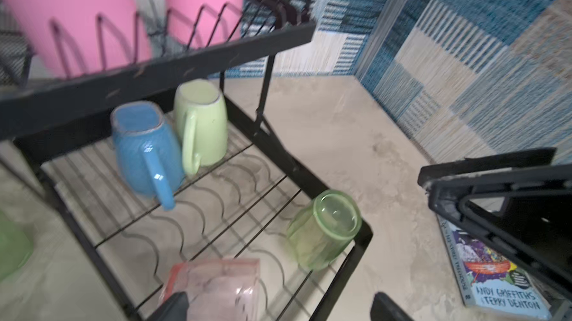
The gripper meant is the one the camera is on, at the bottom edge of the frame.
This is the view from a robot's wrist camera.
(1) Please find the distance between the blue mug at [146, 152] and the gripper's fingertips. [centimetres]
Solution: From the fingertips, the distance to the blue mug at [146, 152] comes to 22.3 cm.
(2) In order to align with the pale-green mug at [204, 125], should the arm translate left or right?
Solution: Relative to my fingers, the pale-green mug at [204, 125] is on my left.
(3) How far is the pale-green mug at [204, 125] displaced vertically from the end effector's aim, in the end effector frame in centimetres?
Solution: On the wrist cam picture, the pale-green mug at [204, 125] is away from where the fingers aim, vertically, by 1.9 cm up.
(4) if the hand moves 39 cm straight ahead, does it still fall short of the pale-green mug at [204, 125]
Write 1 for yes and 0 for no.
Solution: 0
